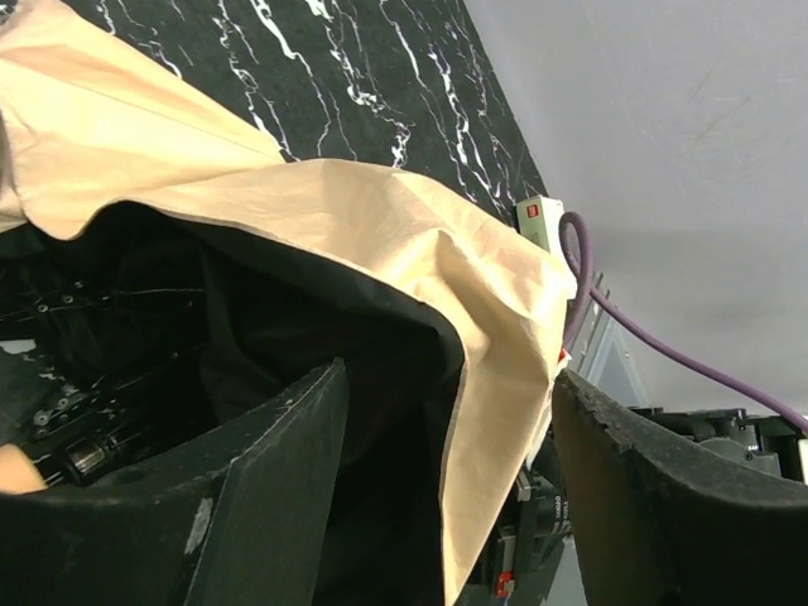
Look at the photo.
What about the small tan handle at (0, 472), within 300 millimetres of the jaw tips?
yes
